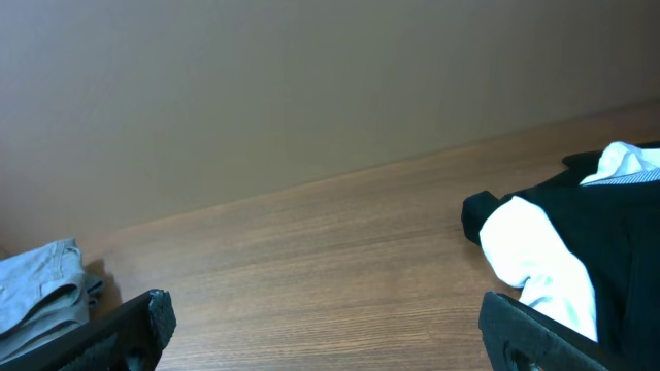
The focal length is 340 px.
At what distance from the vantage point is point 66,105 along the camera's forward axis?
630mm

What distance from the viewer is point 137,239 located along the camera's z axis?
0.680 metres

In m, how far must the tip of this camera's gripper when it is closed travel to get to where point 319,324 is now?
0.264

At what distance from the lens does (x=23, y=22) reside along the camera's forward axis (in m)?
0.557

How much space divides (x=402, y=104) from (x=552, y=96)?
0.770 feet

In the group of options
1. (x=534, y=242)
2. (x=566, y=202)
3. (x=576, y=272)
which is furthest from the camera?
(x=566, y=202)

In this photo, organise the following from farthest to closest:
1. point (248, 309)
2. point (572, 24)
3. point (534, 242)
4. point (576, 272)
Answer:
point (572, 24) > point (248, 309) > point (534, 242) > point (576, 272)

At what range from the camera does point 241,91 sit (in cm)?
58.0

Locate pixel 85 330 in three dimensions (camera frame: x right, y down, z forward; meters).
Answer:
(-0.048, 0.029, 0.066)

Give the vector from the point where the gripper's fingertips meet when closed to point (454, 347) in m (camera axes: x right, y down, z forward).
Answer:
(0.103, 0.097, 0.174)

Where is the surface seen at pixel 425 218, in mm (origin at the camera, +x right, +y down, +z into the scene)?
(128, 45, 435)

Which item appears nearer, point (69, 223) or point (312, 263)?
point (312, 263)

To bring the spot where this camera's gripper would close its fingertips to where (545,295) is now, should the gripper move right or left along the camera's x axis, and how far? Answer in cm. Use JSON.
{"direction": "right", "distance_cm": 16.6}

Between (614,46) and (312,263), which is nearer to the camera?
(312,263)

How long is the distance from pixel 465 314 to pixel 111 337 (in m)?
0.291

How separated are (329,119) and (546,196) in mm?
351

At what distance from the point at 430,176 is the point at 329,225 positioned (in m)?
0.178

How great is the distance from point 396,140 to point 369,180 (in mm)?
88

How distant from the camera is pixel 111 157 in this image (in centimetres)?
67.8

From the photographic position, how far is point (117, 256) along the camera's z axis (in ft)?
2.103

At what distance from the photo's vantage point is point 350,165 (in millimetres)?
631

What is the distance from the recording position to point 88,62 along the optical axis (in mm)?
581

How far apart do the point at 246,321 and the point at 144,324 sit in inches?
12.45

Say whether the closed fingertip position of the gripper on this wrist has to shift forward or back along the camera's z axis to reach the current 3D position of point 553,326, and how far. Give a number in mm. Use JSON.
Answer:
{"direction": "back", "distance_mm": 25}

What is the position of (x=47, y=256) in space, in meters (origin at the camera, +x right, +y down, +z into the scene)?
(-0.444, 0.114, 0.527)

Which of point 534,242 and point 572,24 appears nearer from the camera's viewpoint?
point 534,242

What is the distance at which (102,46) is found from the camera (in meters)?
0.565
